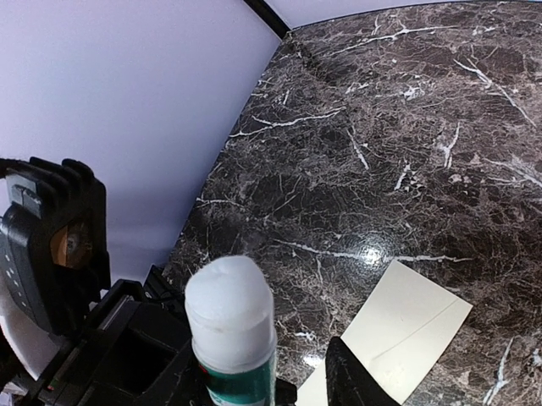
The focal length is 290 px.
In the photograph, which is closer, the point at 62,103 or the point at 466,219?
the point at 466,219

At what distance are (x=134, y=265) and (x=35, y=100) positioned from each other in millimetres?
416

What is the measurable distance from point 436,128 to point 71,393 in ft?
1.409

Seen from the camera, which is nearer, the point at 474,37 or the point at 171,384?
the point at 171,384

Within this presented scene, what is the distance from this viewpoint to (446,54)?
352 millimetres

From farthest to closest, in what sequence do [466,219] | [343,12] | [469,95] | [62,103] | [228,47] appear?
[228,47] > [343,12] > [62,103] > [469,95] > [466,219]

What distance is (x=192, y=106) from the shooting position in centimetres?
63.0

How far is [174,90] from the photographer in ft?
1.948

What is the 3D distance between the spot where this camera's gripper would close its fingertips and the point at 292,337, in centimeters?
29.1

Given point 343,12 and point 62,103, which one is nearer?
point 62,103

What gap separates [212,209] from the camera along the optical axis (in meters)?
0.580

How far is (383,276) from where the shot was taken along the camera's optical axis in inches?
12.12

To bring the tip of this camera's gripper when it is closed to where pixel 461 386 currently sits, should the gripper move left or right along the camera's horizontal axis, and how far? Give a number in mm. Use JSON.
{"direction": "right", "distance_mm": 197}

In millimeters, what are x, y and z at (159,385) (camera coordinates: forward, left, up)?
(62, 27, -47)

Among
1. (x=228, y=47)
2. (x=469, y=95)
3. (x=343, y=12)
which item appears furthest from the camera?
(x=228, y=47)

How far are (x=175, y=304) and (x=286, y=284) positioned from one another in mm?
252

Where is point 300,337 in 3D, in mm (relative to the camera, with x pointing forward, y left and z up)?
(346, -48, -173)

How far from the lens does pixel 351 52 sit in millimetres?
496

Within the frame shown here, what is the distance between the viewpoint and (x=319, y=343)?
0.326 metres

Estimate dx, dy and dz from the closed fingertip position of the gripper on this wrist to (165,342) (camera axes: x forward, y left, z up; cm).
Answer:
(1.6, 4.2, -0.7)

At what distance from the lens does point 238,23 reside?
65.5 centimetres

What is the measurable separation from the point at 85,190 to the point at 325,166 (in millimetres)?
392

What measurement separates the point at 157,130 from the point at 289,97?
290 mm

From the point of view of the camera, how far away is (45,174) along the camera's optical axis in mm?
64

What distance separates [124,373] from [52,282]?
0.062 metres

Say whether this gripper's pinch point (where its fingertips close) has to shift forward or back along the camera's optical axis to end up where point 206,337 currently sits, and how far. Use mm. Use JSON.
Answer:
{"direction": "back", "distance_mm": 30}

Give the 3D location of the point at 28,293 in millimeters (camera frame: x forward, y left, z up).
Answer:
(61, 66, -26)
